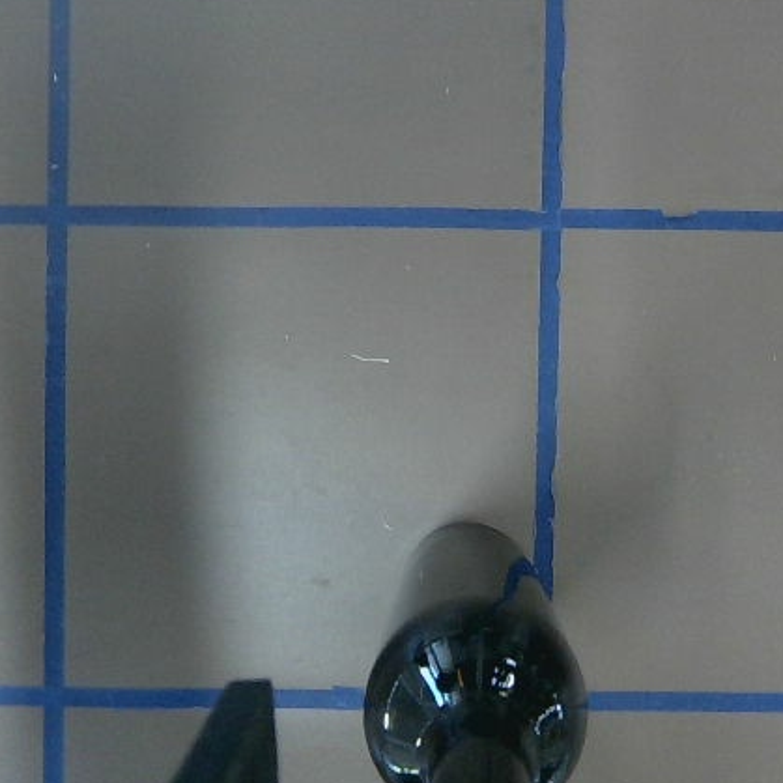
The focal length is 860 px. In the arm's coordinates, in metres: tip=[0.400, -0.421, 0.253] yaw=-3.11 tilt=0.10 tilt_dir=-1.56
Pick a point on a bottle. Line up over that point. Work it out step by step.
Bottle: pixel (477, 697)
Going straight down, the gripper lands at: (494, 499)
Gap right in the picture ≈ -0.010 m
Gap up in the picture ≈ -0.035 m
Picture right, in the arm's axes = (cos(yaw), sin(yaw)) = (cos(-3.11), sin(-3.11)) = (-1.000, -0.032)
Picture up, in the arm's axes = (-sin(yaw), cos(yaw)) = (0.032, -1.000)
Move = gap right × picture right + gap up × picture up = -0.010 × (-1.000, -0.032) + (-0.035) × (0.032, -1.000) = (0.009, 0.035) m
Target = tip + move = (0.400, -0.421) + (0.009, 0.035) = (0.409, -0.386) m
Length of the move = √(0.009² + 0.035²) = 0.036 m
Already lined up (within 0.02 m)? 0.036 ≥ 0.02, so no
